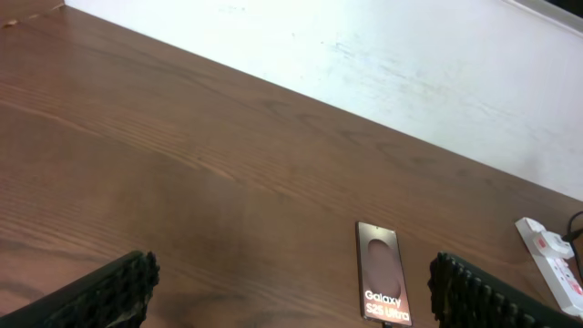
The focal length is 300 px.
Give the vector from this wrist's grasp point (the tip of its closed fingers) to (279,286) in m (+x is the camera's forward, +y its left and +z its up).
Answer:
(0.307, 0.019, -0.132)

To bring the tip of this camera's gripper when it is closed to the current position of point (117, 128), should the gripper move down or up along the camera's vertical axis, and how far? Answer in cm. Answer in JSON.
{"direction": "up", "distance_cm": 9.4}

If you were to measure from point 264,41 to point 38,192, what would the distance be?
51.9cm

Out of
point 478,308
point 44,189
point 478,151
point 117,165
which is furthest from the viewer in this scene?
point 478,151

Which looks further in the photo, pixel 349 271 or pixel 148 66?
pixel 148 66

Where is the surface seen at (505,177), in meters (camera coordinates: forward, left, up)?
(0.831, -0.599, -0.035)

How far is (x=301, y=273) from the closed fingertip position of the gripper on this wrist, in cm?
35.4

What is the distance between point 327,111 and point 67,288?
0.714 metres

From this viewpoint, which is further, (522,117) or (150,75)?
(522,117)

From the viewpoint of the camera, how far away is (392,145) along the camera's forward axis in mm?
745

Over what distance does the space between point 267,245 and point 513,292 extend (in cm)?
39.2

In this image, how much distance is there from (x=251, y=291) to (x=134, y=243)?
16.3 centimetres

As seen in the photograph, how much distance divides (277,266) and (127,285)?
35.6 centimetres

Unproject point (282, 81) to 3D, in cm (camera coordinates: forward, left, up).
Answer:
(75.0, 2.8, 21.1)

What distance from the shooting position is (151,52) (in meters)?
0.673

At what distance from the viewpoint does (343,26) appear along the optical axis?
25.53 inches

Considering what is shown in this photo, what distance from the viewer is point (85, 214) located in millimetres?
382

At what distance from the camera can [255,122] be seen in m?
0.624

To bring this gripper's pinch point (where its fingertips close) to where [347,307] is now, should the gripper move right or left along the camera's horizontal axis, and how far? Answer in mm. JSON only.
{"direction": "right", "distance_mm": 76}

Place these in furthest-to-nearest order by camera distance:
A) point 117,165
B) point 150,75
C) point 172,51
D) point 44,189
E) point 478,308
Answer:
1. point 172,51
2. point 150,75
3. point 117,165
4. point 44,189
5. point 478,308

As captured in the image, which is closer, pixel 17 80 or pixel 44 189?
pixel 44 189

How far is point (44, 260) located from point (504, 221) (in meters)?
0.851

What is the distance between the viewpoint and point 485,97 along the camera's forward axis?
0.715 metres

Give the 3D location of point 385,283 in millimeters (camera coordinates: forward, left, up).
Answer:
(453, -141, -183)

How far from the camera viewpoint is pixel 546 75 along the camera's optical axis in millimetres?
665

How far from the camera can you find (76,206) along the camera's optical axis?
0.385 metres

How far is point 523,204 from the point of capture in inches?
29.98
